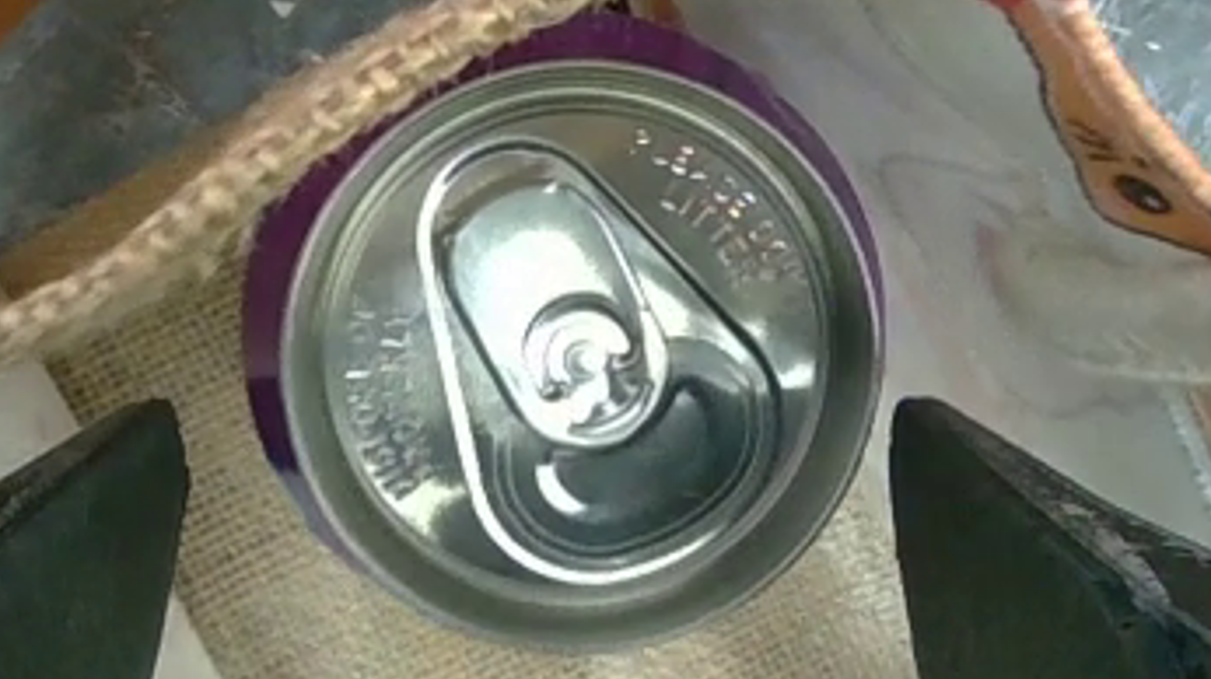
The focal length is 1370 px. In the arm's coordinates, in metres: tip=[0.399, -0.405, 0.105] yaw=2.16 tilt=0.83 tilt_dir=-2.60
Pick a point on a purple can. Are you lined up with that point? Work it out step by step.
Purple can: pixel (565, 320)
Where the gripper would land if it went straight down: (527, 425)
Offset right in the picture ≈ 0.002 m
Offset up in the picture ≈ 0.014 m
Picture right, in the arm's axes = (cos(yaw), sin(yaw)) = (cos(2.16), sin(2.16)) = (-0.556, 0.831)
Picture up, in the arm's axes = (-sin(yaw), cos(yaw)) = (-0.831, -0.556)
Move = offset right * picture right + offset up * picture up = 0.002 * (-0.556, 0.831) + 0.014 * (-0.831, -0.556) = (-0.013, -0.006) m
Goal = tip + move = (0.399, -0.405) + (-0.013, -0.006) = (0.386, -0.411) m
Distance to move = sqrt((-0.013)^2 + (-0.006)^2) = 0.014 m
Lined up (within 0.02 m)? 0.014 < 0.02, so yes
